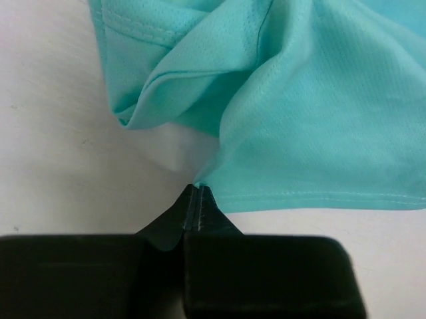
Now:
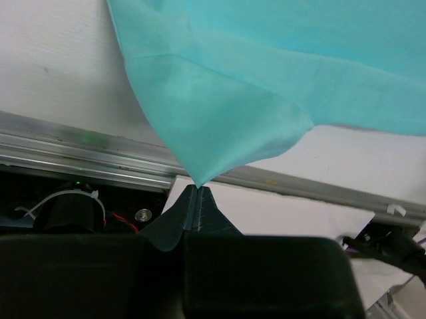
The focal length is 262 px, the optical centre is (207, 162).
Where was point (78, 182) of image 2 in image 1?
moved
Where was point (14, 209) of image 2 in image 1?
moved
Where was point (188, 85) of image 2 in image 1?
hidden
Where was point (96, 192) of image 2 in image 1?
moved
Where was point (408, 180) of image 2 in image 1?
out of view
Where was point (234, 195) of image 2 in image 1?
out of view
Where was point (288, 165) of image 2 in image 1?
out of view
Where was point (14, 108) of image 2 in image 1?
out of view
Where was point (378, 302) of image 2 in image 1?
out of view
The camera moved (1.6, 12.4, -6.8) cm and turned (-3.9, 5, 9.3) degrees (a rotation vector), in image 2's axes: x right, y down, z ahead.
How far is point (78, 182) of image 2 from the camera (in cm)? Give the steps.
In image 1: it moved, so can't triangulate
Estimated depth ~ 27.0 cm
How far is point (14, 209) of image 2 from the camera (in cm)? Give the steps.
In image 1: it moved, so can't triangulate
Estimated depth ~ 26.3 cm
